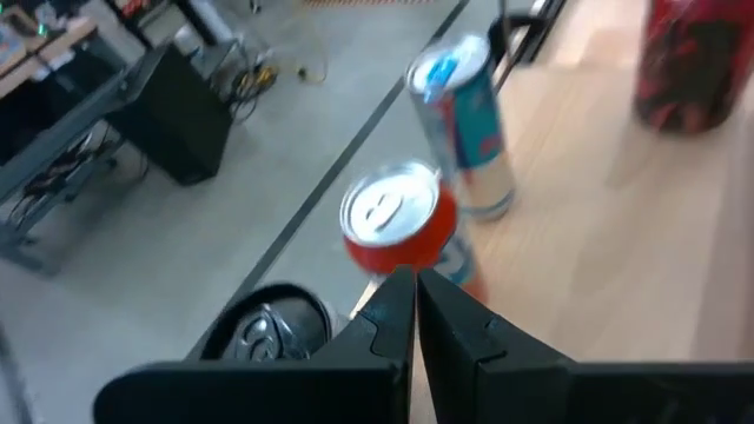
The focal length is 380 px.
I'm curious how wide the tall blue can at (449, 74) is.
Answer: 5.0 centimetres, roughly.
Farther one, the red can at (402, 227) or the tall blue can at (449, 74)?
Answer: The tall blue can is the more distant one.
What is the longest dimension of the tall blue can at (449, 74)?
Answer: around 13.3 centimetres
